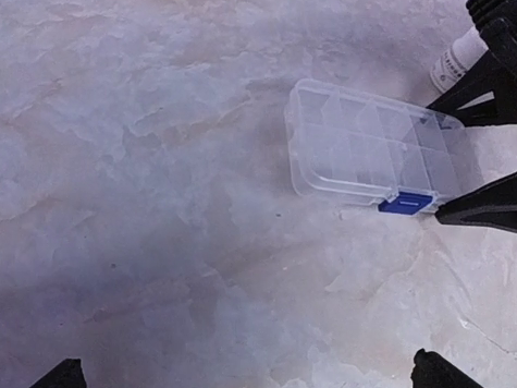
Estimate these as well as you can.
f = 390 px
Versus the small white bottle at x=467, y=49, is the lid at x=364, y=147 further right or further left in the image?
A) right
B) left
B)

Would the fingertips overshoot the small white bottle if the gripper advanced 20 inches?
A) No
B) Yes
B)

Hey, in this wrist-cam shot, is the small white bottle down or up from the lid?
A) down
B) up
B)

